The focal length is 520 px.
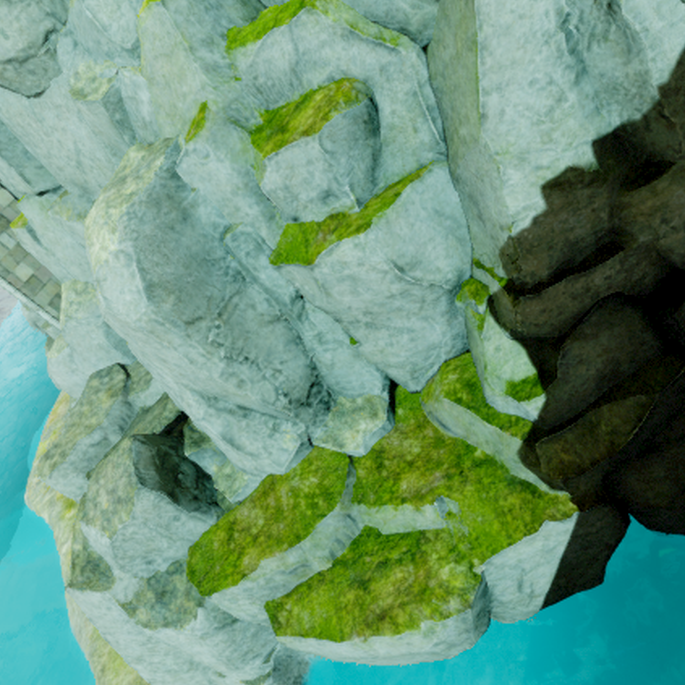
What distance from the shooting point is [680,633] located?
25.8 feet

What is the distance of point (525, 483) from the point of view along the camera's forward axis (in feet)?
23.7

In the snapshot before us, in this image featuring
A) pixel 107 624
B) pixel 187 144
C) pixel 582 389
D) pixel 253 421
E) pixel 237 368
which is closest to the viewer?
pixel 582 389

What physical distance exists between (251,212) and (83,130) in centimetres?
454

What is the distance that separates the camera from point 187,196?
7456 millimetres

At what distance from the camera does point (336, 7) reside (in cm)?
605

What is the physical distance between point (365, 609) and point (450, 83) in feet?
22.8

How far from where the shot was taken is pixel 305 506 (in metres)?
8.30

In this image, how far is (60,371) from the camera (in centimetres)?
1497

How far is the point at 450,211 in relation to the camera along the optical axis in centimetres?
683

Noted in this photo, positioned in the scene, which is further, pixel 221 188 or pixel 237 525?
pixel 237 525

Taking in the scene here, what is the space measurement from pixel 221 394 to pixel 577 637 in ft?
23.0

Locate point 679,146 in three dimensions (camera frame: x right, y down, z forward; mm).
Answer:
(3180, -1851, 5200)

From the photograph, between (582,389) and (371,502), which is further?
(371,502)

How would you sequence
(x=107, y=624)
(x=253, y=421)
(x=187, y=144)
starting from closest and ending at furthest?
1. (x=187, y=144)
2. (x=253, y=421)
3. (x=107, y=624)

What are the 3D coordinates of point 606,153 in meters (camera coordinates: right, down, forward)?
(2.66, -1.92, 5.52)

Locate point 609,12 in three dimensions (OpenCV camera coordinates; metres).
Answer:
(2.27, -2.82, 4.69)

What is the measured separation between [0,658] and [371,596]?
17.6 meters

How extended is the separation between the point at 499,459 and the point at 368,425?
219cm

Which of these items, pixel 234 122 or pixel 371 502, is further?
pixel 371 502

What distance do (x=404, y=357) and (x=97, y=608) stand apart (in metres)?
7.10

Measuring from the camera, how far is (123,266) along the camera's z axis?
22.2 feet

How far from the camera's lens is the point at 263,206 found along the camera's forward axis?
24.3 feet
